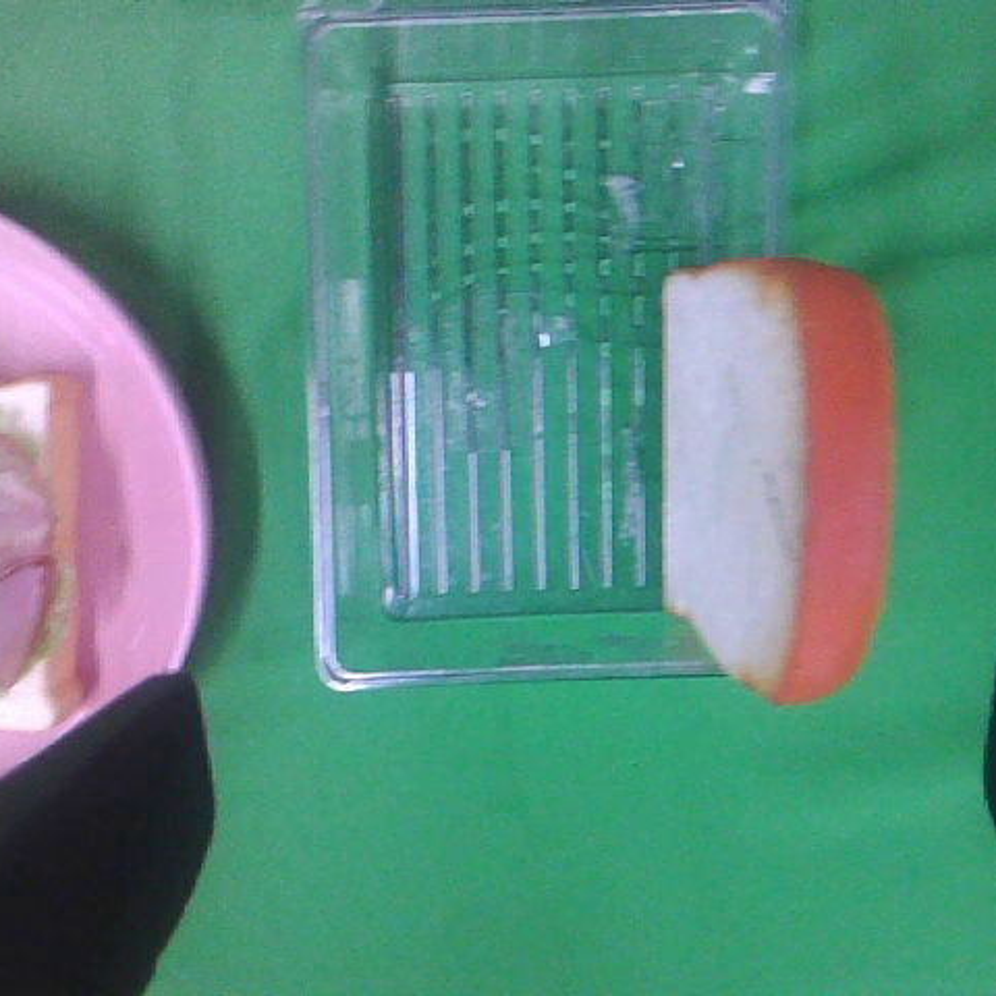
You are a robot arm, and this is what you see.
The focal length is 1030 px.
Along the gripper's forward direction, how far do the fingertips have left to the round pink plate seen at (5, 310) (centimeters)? 23.0 cm
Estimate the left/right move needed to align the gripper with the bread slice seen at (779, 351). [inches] Right 1.8 in
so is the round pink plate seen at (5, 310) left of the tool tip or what Yes
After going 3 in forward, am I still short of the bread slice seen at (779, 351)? Yes
